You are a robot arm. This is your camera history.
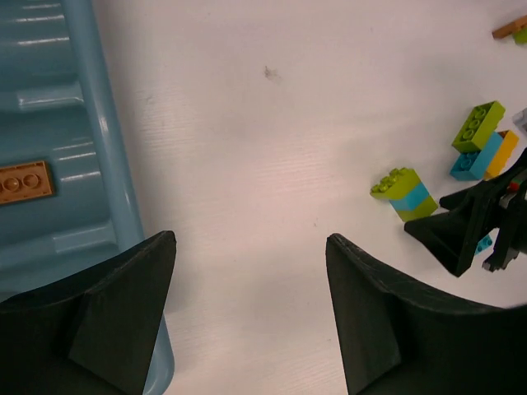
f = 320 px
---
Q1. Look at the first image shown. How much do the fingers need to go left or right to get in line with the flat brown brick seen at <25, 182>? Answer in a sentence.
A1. It's 21.0cm left.

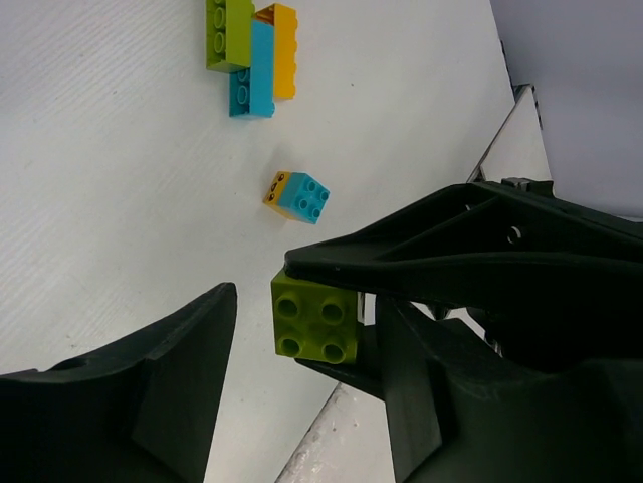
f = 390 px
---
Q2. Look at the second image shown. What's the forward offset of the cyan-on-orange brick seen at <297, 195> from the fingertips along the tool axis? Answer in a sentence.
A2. That'd be 14.7cm.

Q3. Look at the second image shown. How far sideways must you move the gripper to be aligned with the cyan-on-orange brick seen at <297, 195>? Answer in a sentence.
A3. It comes to 1.1cm left.

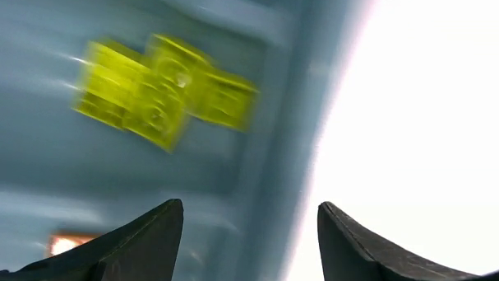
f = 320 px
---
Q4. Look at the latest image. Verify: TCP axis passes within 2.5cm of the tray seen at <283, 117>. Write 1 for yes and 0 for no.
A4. 0

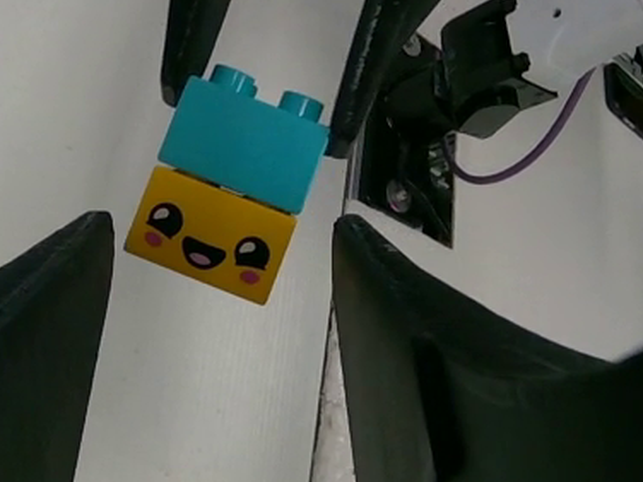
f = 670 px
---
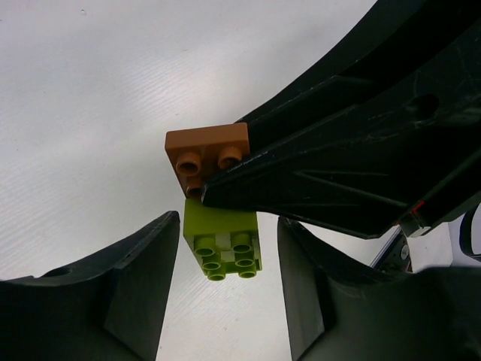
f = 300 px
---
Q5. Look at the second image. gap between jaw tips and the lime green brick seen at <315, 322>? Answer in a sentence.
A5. The fingertips are 1.5cm from the lime green brick seen at <315, 322>.

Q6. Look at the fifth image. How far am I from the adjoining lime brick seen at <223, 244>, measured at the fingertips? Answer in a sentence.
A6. The adjoining lime brick seen at <223, 244> is 2.7cm away.

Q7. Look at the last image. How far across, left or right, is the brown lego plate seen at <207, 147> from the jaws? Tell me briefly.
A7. Something like 0.6cm left.

